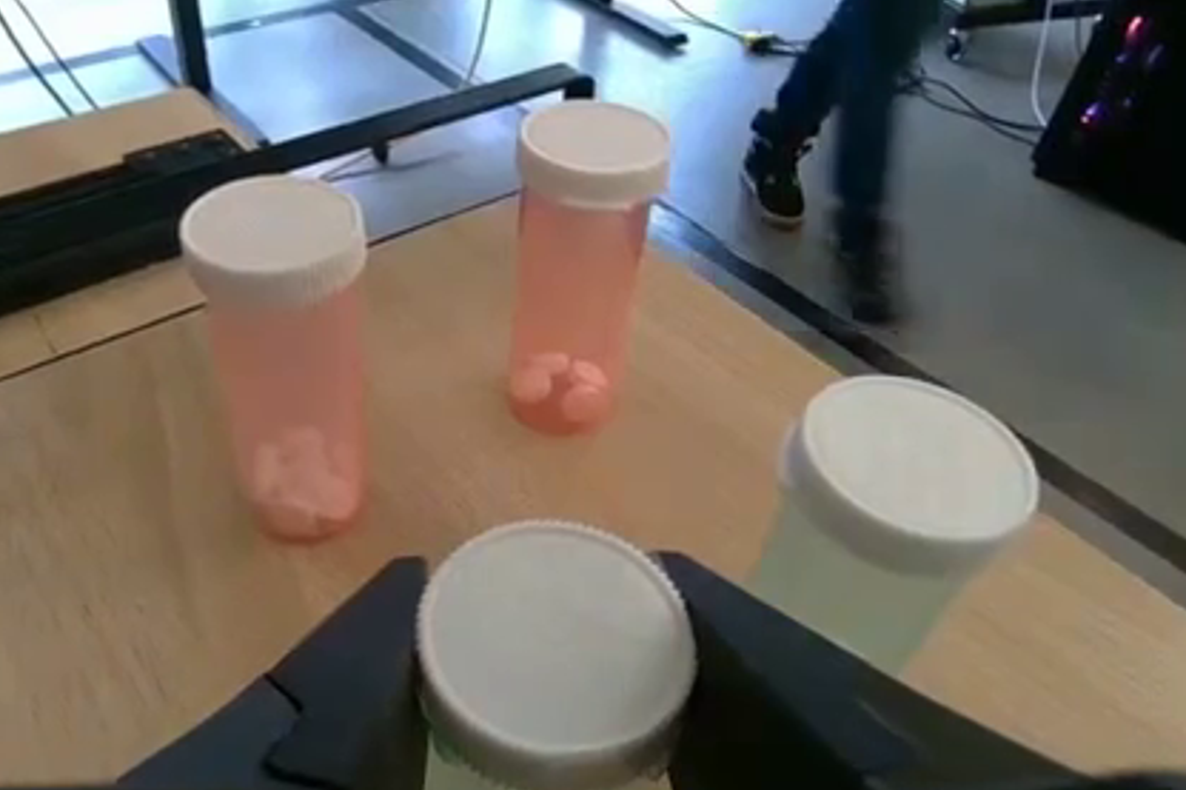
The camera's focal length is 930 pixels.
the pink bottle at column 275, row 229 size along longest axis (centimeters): 6.3
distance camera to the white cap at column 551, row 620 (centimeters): 8.5
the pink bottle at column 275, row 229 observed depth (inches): 5.3
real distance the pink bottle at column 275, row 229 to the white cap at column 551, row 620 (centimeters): 7.6
